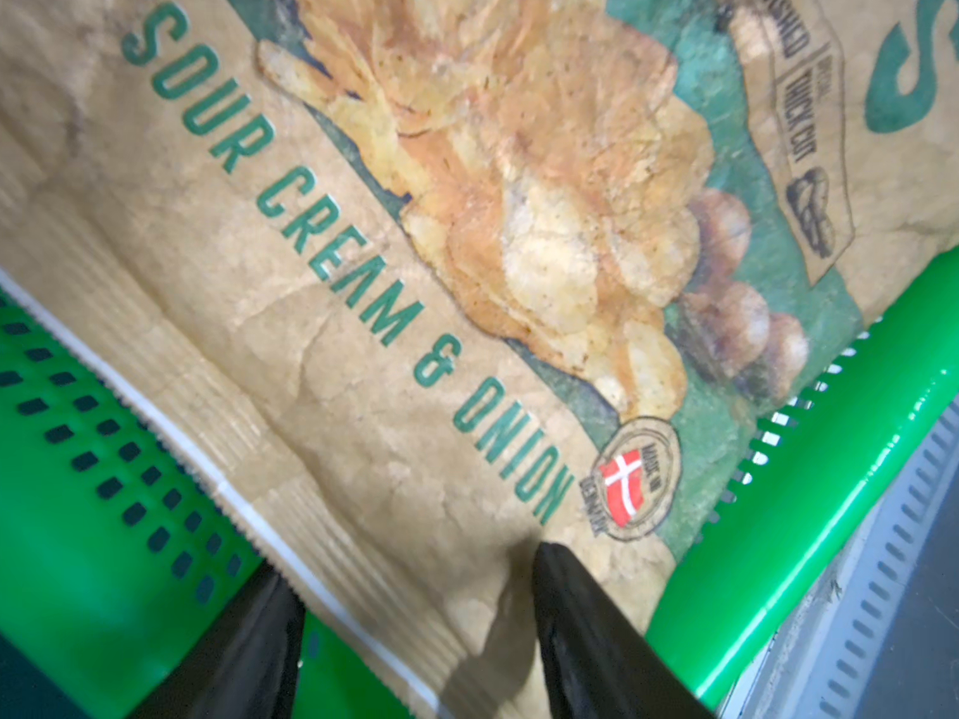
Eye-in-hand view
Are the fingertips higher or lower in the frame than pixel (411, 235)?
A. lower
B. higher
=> A. lower
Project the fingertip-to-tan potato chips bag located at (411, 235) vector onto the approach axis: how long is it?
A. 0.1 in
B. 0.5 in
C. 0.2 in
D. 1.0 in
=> D. 1.0 in
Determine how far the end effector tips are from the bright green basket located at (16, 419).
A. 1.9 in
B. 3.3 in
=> B. 3.3 in
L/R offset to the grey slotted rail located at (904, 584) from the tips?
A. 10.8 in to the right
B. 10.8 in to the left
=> A. 10.8 in to the right
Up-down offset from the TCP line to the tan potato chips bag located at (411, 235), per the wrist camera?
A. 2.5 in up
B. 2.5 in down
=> A. 2.5 in up
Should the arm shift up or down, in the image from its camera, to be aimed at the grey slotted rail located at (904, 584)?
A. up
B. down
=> B. down
